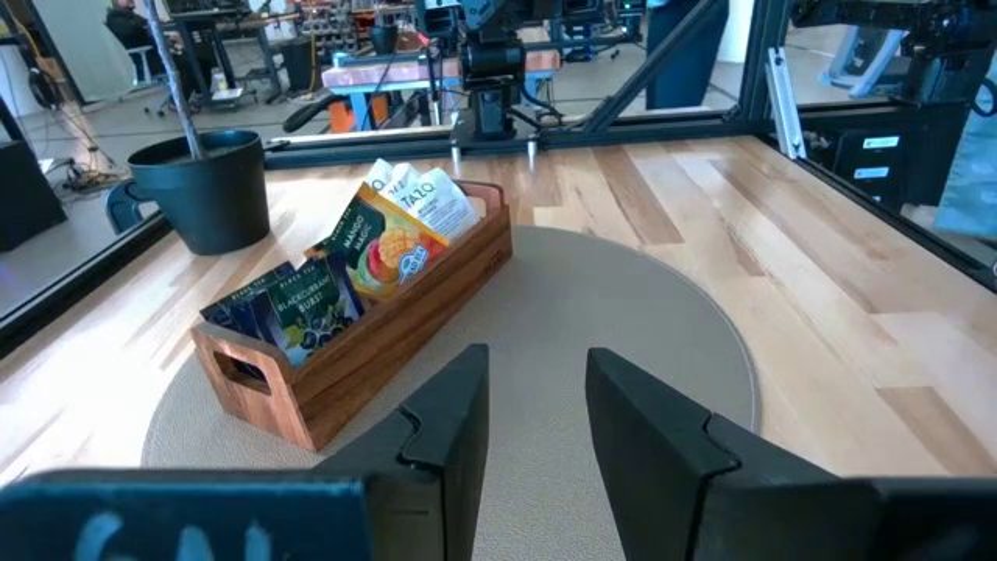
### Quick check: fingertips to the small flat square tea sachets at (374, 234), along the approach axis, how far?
around 0.244 m

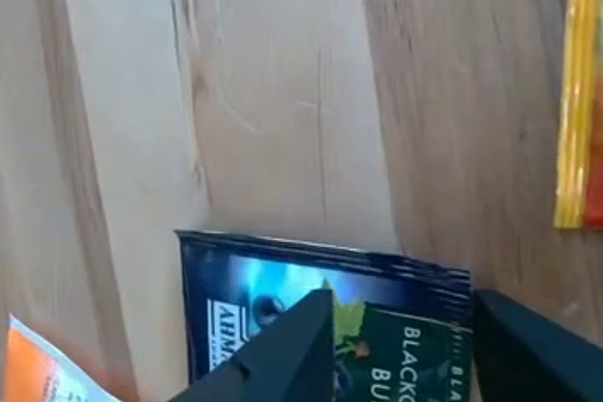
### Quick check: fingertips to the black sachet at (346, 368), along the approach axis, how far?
around 0.006 m

